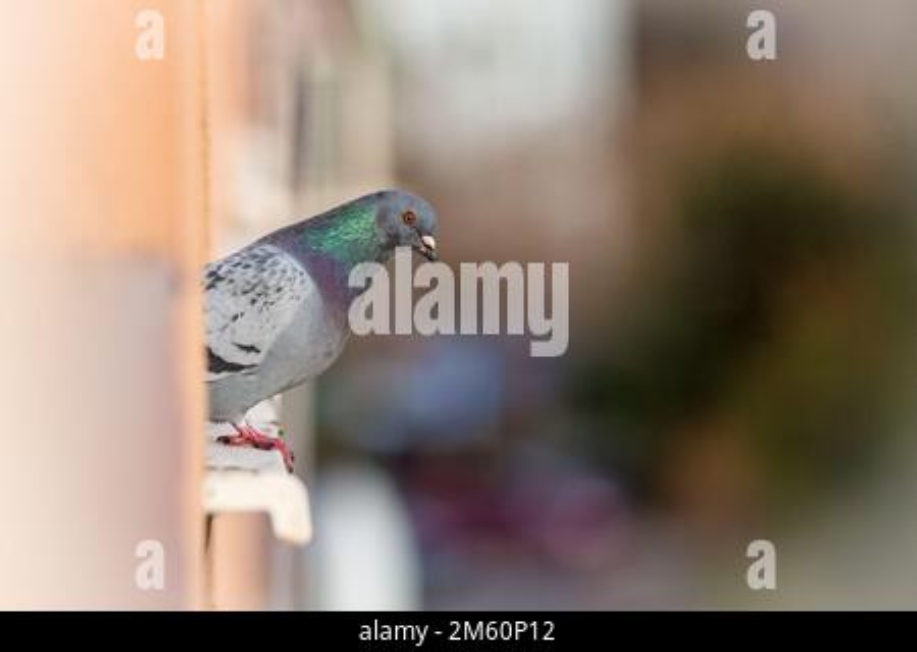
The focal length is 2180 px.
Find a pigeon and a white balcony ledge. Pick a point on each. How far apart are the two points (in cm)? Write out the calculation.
Pigeon: at (296, 302), depth ≈ 153.6 cm
White balcony ledge: at (257, 481), depth ≈ 146.0 cm
Difference across the image ≈ 12.2 cm
Depth difference = 153.6 - 146.0 = 7.6 cm
Total distance = sqrt(difference across the image^2 + depth difference^2) = sqrt(12.2^2 + 7.6^2) = 14.4 cm
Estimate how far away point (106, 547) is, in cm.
135.9
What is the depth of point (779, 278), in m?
2.02
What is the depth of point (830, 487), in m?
2.10
